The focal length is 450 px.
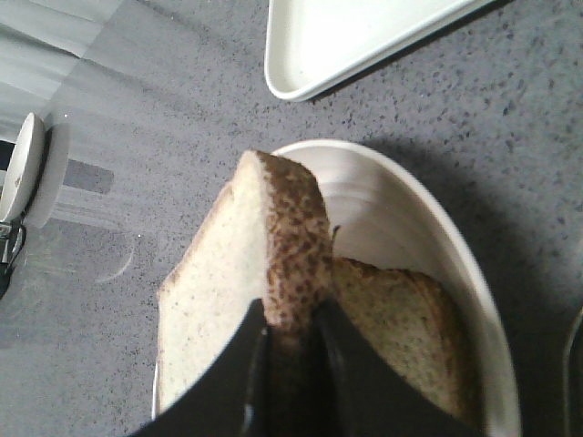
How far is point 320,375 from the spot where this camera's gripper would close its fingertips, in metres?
0.040

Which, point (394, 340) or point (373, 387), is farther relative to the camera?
point (394, 340)

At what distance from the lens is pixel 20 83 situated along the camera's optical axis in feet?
2.788

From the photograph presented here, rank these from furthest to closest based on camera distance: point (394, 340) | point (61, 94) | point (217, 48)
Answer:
point (61, 94) > point (217, 48) > point (394, 340)

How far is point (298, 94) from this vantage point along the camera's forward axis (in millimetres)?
222

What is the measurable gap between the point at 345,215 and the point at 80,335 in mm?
336

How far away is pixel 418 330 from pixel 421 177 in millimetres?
62

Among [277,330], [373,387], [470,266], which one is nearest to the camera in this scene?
[373,387]

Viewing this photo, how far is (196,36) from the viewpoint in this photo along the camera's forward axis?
378 millimetres

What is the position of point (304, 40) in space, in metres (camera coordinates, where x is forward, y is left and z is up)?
(0.250, -0.009, 0.093)

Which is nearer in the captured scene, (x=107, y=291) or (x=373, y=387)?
(x=373, y=387)

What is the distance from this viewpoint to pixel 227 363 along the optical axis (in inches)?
3.22

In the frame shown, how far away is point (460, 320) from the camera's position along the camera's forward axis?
13.1 cm

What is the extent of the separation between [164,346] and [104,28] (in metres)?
0.595

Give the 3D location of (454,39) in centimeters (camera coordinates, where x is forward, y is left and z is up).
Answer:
(17.5, -6.4, 6.5)

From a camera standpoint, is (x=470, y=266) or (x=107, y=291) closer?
(x=470, y=266)

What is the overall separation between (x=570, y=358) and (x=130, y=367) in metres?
0.283

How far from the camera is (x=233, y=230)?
149 millimetres

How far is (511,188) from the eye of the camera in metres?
0.144

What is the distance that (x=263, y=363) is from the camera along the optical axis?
0.082m

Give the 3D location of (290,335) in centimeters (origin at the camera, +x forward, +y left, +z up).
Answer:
(9.2, 0.0, -2.6)

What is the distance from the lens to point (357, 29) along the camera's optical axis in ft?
0.713

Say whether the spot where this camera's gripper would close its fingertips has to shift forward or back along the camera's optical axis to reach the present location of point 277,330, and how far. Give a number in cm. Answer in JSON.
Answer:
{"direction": "back", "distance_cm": 2.4}

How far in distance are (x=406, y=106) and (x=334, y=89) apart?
0.050 meters

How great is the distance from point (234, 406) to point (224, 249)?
0.298 feet

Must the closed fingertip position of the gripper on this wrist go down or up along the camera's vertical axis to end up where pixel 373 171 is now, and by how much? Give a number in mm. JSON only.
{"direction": "up", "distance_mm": 45}

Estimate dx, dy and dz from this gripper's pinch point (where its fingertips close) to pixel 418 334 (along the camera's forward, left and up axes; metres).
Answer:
(0.017, -0.035, -0.005)
